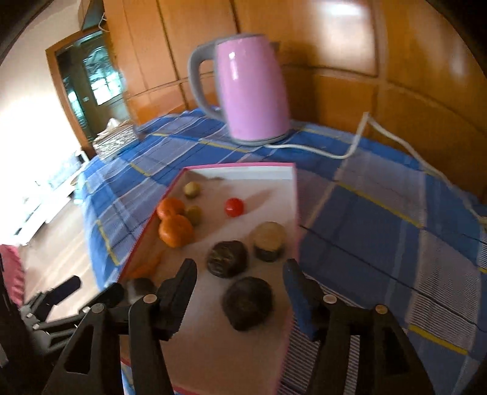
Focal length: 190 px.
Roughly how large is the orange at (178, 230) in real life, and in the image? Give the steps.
True span ≈ 4.4 cm
Opposite edges: (158, 233), (193, 228)
Apparent span = √((193 − 158)² + (233 − 228)²) = 35 px
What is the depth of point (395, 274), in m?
0.154
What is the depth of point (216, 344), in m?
0.142
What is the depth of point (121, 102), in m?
2.932
